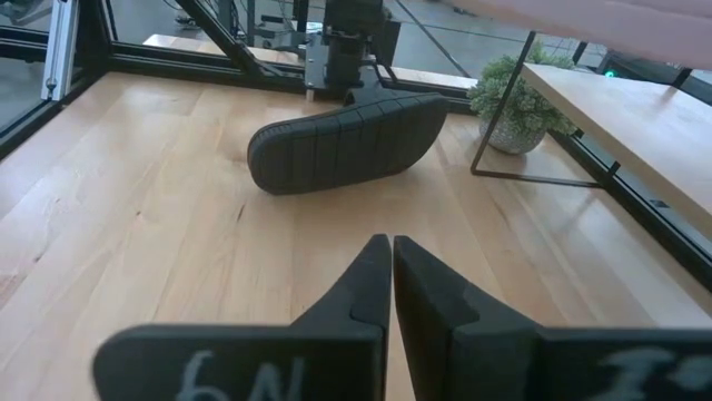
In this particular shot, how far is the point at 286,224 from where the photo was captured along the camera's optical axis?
34.5 centimetres

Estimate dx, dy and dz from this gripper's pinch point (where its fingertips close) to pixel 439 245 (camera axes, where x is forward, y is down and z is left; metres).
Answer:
(0.249, 0.026, -0.072)

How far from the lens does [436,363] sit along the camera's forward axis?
0.231ft

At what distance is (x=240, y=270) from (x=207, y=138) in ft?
0.682

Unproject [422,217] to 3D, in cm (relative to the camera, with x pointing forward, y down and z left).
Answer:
(38.8, 1.9, -7.1)

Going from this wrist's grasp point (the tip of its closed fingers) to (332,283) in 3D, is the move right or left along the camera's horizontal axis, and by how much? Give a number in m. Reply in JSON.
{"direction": "left", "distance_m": 0.030}

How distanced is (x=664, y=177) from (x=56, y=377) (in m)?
0.388

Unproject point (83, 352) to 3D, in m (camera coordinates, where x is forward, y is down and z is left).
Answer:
(0.225, 0.095, 0.170)

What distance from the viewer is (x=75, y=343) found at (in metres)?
0.228

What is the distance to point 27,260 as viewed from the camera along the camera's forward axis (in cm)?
26.8

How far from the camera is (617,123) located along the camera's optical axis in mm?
287

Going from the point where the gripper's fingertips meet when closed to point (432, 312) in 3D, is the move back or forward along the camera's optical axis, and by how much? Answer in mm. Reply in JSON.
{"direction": "back", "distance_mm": 38}

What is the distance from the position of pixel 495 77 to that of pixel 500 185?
0.143 metres

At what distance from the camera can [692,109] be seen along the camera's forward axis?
358mm

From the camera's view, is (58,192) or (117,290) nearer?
(117,290)

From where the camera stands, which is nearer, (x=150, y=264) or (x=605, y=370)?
(x=605, y=370)

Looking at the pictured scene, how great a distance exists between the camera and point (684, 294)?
36.6 centimetres

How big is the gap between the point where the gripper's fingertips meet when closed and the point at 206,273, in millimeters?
223

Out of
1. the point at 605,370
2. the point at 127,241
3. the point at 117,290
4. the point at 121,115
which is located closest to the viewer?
the point at 605,370

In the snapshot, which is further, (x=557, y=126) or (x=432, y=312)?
(x=557, y=126)

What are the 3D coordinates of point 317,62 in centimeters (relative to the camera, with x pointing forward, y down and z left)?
(60.2, -22.7, 6.3)

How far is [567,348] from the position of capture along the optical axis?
0.036 m

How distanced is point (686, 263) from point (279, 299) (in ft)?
1.448

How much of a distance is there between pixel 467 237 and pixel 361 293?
1.072 ft

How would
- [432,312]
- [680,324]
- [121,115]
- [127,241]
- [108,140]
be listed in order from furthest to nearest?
[121,115], [108,140], [680,324], [127,241], [432,312]

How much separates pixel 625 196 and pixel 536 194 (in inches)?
5.06

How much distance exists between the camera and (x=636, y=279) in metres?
0.371
